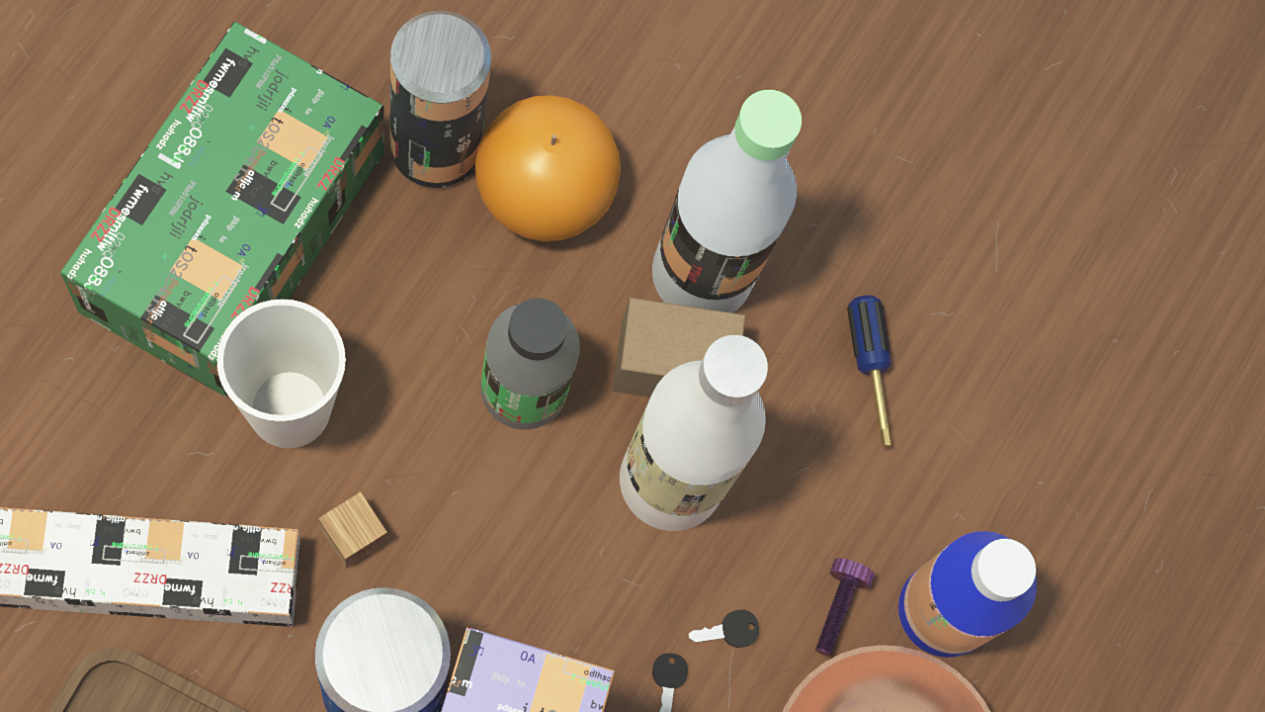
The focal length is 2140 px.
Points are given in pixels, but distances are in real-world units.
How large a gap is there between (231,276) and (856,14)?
1.386 ft

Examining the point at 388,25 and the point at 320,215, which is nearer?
the point at 320,215

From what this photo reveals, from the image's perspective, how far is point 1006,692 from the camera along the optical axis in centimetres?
119.8

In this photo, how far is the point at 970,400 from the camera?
1.245 m

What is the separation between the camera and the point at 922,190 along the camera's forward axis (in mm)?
1279

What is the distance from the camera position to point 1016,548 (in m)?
1.091

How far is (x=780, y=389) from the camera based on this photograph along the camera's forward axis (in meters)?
1.234

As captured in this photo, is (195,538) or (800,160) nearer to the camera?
(195,538)

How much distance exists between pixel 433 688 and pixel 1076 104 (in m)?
0.553

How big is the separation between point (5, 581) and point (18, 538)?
0.024m

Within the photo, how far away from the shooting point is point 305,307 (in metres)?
1.115

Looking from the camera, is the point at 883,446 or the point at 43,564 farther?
the point at 883,446

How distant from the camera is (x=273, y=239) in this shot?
3.772 feet

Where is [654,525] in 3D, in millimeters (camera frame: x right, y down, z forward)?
(12, 95, 1198)

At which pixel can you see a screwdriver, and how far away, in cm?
(872, 351), 122.5 cm

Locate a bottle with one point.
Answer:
[696,436]

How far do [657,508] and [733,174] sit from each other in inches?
7.90

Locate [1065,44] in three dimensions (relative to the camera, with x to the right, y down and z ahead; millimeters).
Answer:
(267, -192, 1317)

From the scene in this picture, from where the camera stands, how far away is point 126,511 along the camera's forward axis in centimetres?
117.2
